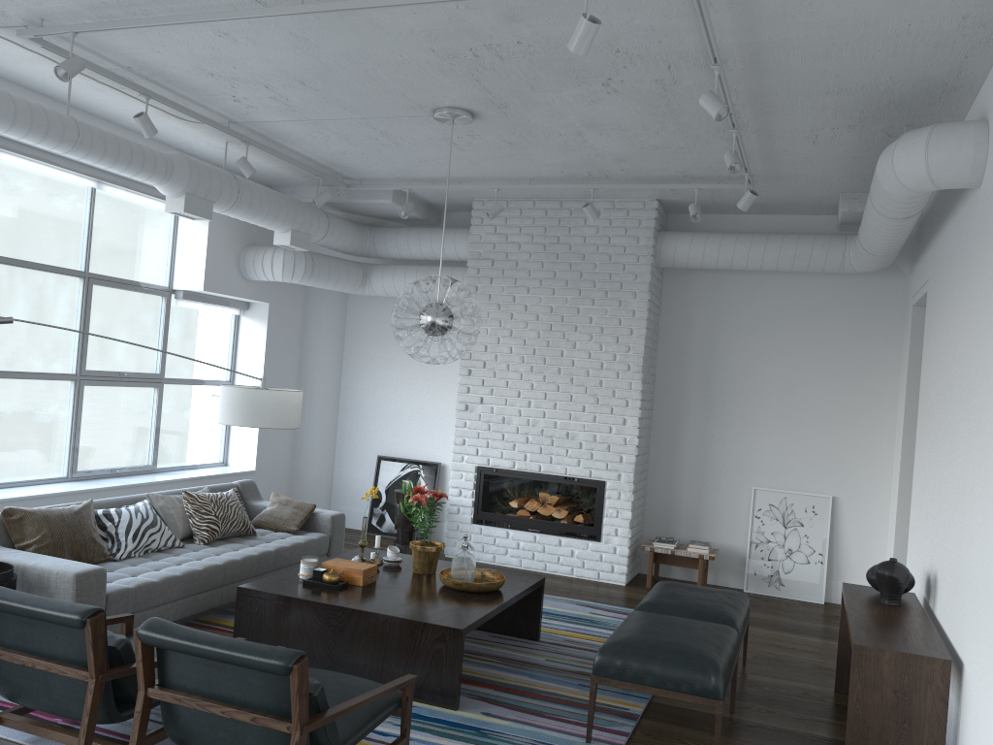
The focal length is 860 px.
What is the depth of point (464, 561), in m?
4.980
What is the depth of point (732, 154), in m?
4.882
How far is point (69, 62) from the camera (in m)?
4.178
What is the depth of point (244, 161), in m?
6.030
